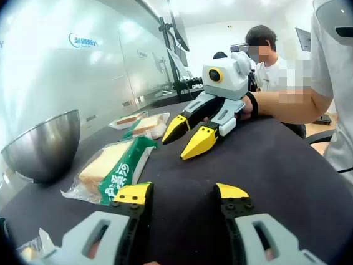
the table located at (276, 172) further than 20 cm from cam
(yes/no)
no
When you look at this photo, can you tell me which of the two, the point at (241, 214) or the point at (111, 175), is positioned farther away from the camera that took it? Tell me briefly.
Probably the point at (111, 175).
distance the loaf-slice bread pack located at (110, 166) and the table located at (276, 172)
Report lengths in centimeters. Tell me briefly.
It's about 19.6 cm.
